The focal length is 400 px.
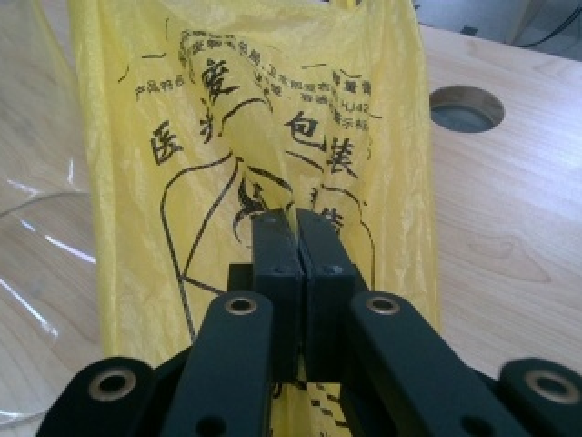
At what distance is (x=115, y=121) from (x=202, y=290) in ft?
0.29

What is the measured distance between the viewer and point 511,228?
0.22 meters

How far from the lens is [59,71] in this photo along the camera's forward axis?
0.34 m

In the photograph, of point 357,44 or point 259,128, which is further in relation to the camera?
point 357,44

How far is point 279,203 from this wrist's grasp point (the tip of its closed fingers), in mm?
15

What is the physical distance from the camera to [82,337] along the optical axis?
194 millimetres

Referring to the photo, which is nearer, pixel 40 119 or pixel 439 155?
pixel 439 155

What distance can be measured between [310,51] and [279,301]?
136mm

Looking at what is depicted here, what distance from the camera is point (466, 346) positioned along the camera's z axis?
0.611 ft

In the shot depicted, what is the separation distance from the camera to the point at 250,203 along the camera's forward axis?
13.4cm

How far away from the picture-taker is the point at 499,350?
0.606ft

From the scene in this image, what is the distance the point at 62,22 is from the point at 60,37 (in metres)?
0.03

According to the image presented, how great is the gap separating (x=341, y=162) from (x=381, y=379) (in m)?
0.10

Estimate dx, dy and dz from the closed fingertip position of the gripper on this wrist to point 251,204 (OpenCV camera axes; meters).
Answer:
(-0.012, -0.011, 0.021)

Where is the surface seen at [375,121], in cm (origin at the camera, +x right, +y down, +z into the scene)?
(3.4, -4.0, 16.5)

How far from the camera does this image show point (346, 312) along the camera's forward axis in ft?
0.24

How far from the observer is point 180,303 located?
4.61 inches

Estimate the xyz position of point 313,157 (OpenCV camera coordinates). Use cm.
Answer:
(0.8, -2.3, 15.0)

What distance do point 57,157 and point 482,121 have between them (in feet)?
0.98

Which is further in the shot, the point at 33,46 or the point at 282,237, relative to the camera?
the point at 33,46

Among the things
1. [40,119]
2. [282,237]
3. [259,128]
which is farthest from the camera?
[40,119]

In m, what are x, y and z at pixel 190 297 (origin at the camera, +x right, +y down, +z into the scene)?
(-0.031, 0.024, 0.118)

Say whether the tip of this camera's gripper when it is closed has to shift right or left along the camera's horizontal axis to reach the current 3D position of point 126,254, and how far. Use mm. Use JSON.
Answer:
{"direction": "left", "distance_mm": 54}

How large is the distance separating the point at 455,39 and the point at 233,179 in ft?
0.90

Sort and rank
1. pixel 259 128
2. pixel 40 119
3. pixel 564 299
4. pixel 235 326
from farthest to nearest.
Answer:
pixel 40 119 > pixel 564 299 > pixel 259 128 > pixel 235 326

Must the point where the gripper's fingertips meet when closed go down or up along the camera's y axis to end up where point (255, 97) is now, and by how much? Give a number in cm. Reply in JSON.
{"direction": "up", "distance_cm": 5.0}

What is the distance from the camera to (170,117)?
15.7cm
